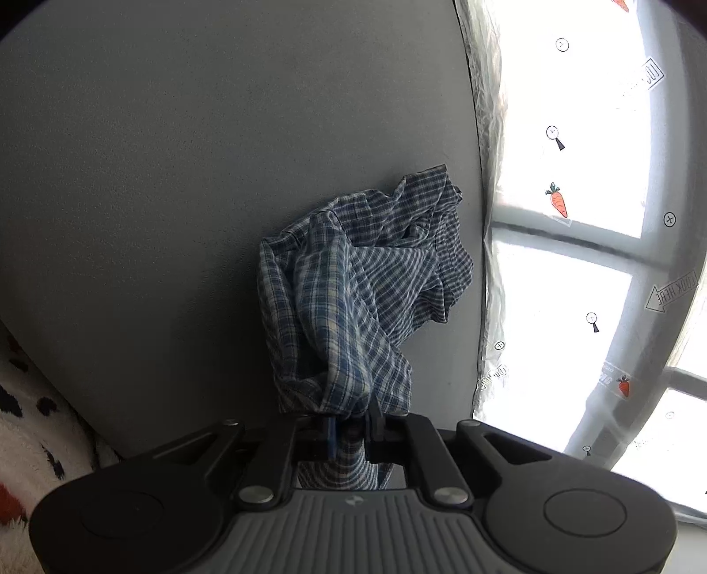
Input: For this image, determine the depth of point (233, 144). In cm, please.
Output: about 21.5 centimetres
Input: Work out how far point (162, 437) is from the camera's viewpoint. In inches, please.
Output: about 9.2 inches
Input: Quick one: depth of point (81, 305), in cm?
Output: about 16.2 centimetres
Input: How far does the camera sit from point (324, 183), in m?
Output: about 0.296 metres
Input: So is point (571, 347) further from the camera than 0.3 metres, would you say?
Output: yes
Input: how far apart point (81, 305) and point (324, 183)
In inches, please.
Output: about 9.3 inches
